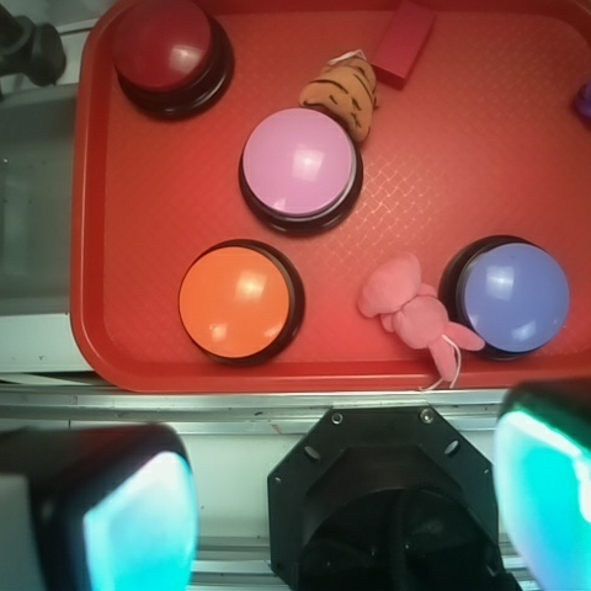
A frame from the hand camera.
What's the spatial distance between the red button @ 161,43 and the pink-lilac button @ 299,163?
approx. 5.1 inches
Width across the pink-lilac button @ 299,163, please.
approx. 2.9 inches
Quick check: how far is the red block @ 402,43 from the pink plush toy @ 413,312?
approx. 7.8 inches
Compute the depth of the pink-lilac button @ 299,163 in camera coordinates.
approx. 10.3 inches
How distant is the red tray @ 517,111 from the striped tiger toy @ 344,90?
approx. 5.3 inches
